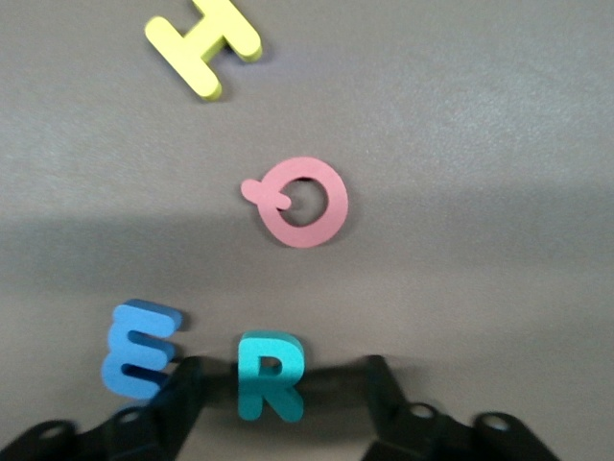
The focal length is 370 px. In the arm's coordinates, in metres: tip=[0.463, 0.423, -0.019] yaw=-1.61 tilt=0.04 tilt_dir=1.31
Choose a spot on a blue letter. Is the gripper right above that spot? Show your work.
Blue letter: at (261, 383)
Where the gripper would land: (284, 367)
Gap right in the picture ≈ -0.006 m
Gap up in the picture ≈ 0.005 m (as if seen from straight overhead; perspective puts the point's pixel below the landing spot)
Picture right, in the arm's axes = (cos(yaw), sin(yaw)) = (cos(-1.61), sin(-1.61)) = (-0.039, -0.999)
Picture up, in the arm's axes = (-sin(yaw), cos(yaw)) = (0.999, -0.039)
Move = gap right · picture right + gap up · picture up = -0.006 · (-0.039, -0.999) + 0.005 · (0.999, -0.039) = (0.005, 0.006) m
New position = tip + move = (0.463, 0.423) + (0.005, 0.006) = (0.468, 0.429) m
Distance to move = √(0.005² + 0.006²) = 0.008 m
Lined up (within 0.02 m)? 0.008 < 0.02, so yes
